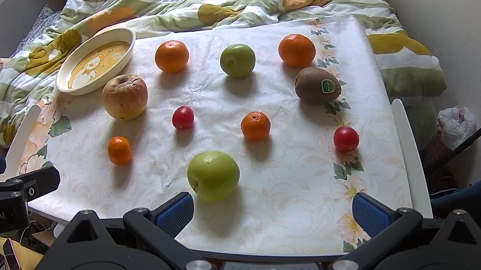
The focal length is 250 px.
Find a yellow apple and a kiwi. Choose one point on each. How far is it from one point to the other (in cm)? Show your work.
Yellow apple: at (125, 97), depth ≈ 28.7 cm
Kiwi: at (317, 85), depth ≈ 31.0 cm
Offset across the image ≈ 25.2 cm
Depth offset = 31.0 - 28.7 = 2.3 cm
Distance = √(offset across the image² + depth offset²) = √(25.2² + 2.3²) = 25.3 cm
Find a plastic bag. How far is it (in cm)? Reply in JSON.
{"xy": [455, 126], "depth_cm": 62.4}
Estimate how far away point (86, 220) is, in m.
0.070
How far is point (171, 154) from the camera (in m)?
0.295
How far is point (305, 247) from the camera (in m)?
0.224
